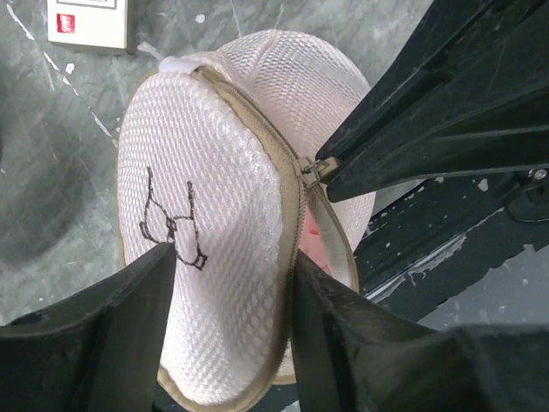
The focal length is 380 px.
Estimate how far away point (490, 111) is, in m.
0.098
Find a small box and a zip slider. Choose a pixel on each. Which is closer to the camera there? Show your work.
Small box: at (89, 27), depth ≈ 26.4 cm
Zip slider: at (314, 170), depth ≈ 11.7 cm
Depths: 11.7 < 26.4
Closer: zip slider
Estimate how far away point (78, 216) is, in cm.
33.0
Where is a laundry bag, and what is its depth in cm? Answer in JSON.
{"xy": [238, 109], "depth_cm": 12.9}
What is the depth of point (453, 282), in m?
0.356
